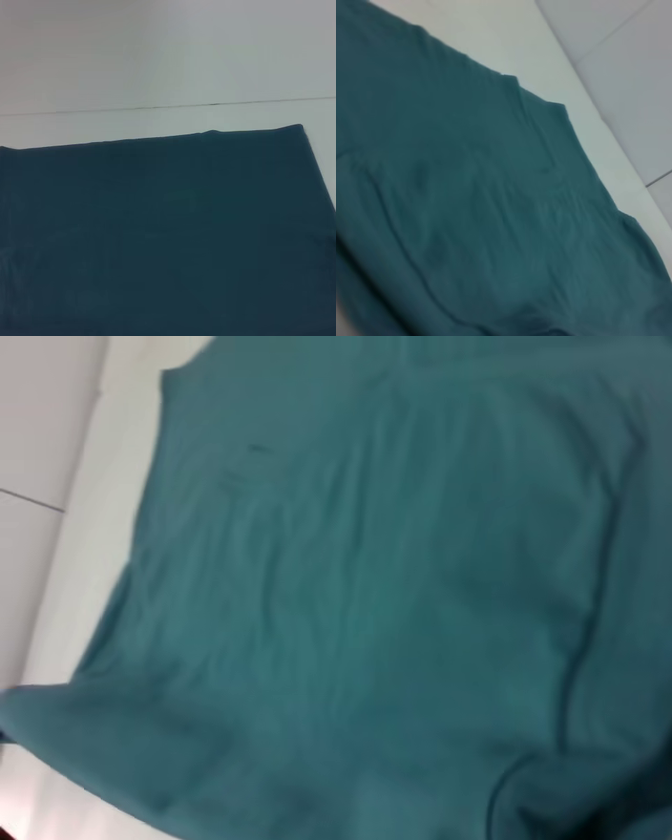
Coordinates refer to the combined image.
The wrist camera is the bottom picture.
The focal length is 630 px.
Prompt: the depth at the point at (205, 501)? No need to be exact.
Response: About 0.51 metres.

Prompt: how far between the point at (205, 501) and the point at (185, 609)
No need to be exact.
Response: It's about 0.09 metres.

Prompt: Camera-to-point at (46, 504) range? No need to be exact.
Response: The camera is 0.94 metres from the point at (46, 504).

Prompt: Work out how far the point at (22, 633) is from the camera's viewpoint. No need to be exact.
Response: Estimated at 0.91 metres.

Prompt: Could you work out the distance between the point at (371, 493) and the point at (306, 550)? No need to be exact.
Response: Just about 0.06 metres.

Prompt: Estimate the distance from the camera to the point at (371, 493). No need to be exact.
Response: Around 0.34 metres.

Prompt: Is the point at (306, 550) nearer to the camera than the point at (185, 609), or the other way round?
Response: The point at (306, 550), I think.

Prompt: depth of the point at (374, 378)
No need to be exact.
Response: Estimated at 0.36 metres.

